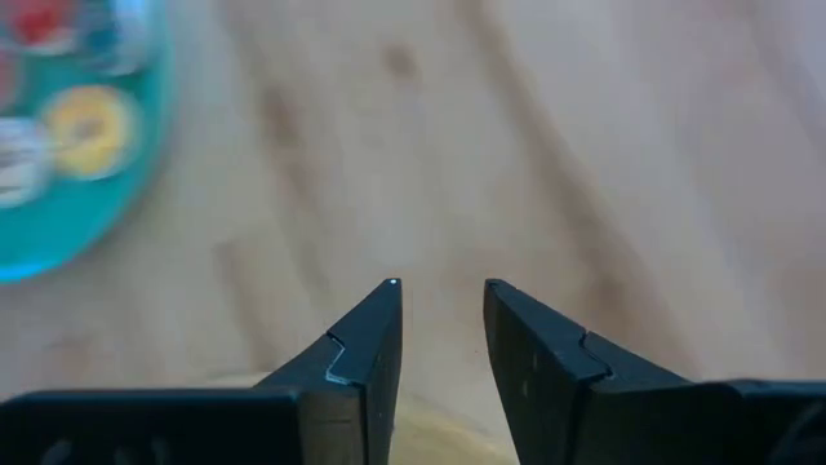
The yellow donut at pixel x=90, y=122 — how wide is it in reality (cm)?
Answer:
~4.2 cm
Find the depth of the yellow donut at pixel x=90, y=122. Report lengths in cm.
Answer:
~21.1 cm
